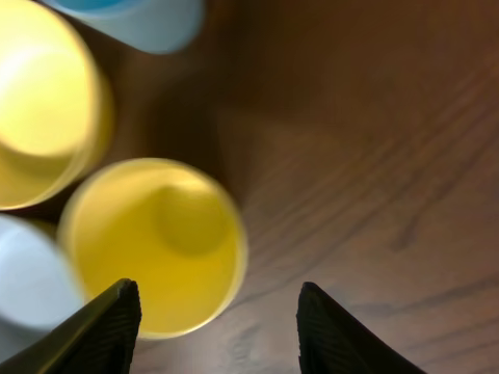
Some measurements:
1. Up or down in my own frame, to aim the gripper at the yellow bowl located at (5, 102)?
Up
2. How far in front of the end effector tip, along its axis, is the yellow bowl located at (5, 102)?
167 mm
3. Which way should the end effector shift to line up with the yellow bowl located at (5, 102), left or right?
Left
